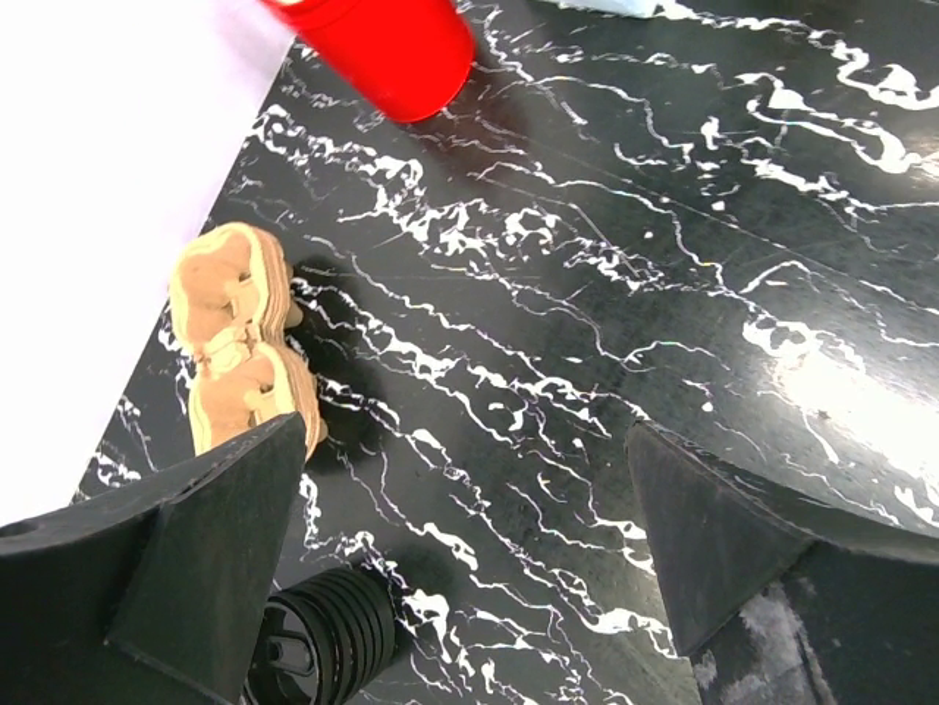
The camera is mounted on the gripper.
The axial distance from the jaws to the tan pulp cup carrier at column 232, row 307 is 286 millimeters.
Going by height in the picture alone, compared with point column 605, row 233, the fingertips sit lower.
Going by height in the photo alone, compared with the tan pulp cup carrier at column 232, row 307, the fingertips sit lower.
